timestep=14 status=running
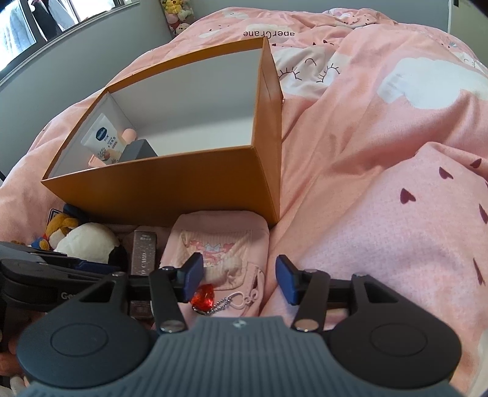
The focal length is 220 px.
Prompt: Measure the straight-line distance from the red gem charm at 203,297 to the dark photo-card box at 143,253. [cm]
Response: 9.5

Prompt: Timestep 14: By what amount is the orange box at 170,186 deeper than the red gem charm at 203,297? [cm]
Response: 3.8

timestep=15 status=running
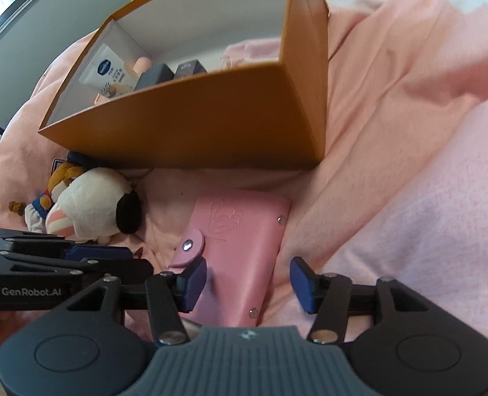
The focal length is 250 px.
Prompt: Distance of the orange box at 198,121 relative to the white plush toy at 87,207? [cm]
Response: 15.0

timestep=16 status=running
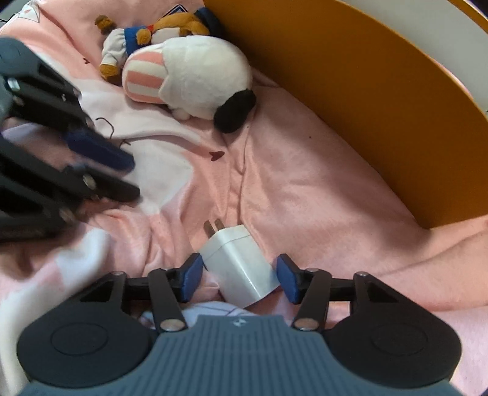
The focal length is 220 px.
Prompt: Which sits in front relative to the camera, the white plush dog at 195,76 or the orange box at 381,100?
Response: orange box

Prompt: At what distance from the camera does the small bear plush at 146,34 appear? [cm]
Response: 15.7

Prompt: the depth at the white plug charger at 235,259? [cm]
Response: 14.8

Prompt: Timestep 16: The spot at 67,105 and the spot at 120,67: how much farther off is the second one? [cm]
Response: 8.0

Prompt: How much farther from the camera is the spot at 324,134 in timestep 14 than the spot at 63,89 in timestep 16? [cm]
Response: 17.2

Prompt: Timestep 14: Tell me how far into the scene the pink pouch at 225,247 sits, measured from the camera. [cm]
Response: 18.2

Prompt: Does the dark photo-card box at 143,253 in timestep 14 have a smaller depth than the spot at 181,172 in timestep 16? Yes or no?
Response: no

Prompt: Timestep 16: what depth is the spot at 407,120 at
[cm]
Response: 9.9

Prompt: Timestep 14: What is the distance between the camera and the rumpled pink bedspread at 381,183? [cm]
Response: 13.9

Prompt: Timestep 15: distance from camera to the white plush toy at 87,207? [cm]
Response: 22.4

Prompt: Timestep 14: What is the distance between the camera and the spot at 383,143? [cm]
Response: 17.4

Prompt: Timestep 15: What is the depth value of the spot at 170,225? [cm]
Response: 23.9

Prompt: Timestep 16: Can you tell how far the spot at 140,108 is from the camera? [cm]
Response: 17.9

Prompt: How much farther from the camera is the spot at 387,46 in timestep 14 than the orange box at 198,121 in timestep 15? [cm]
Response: 9.4

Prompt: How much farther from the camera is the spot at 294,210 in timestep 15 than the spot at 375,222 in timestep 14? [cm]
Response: 7.2

